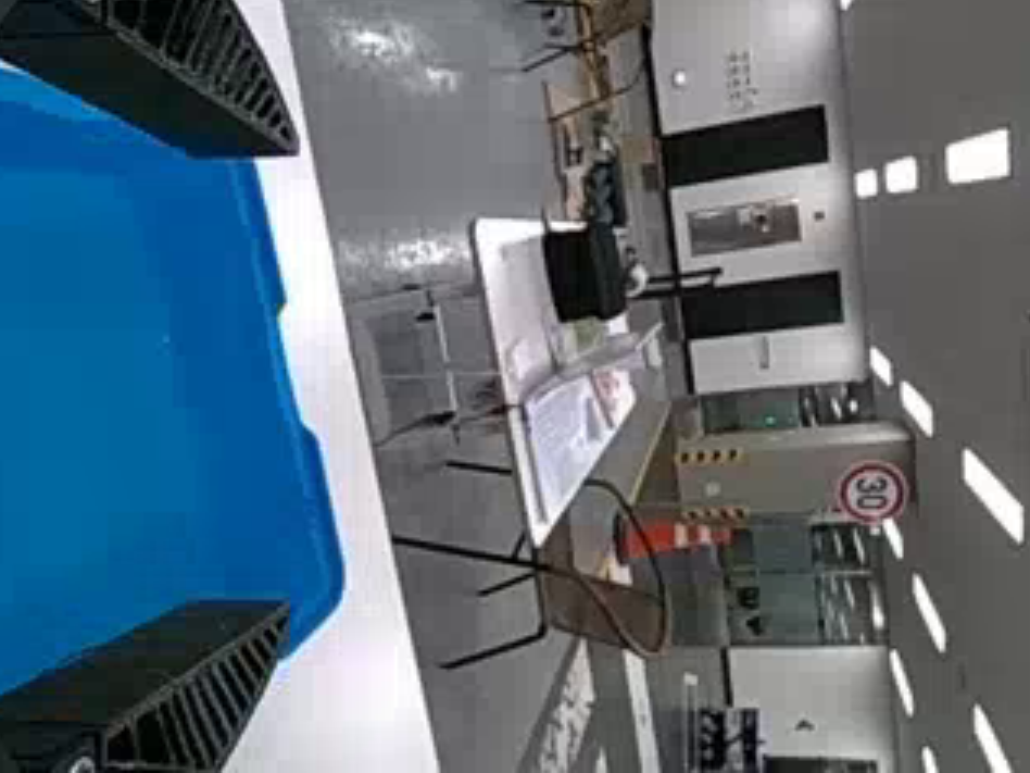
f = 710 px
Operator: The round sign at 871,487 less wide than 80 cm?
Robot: yes
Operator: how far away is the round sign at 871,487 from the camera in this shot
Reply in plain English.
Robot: The round sign at 871,487 is at a depth of 479.9 cm.
